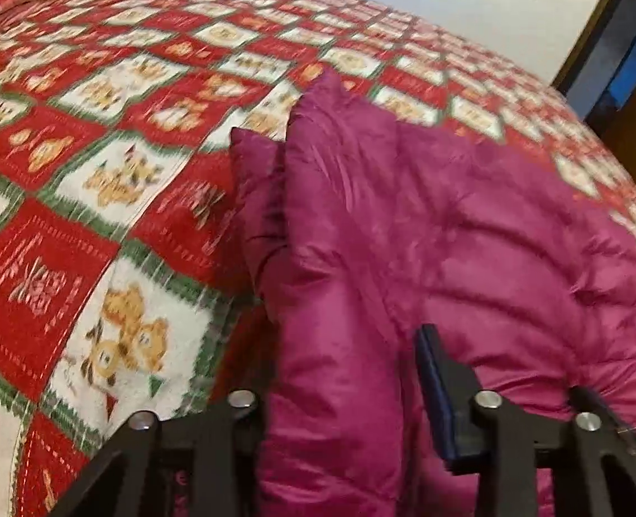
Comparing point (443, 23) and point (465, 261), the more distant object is point (443, 23).
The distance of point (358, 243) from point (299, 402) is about 6.6 centimetres.
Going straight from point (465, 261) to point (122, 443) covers 15.3 centimetres.
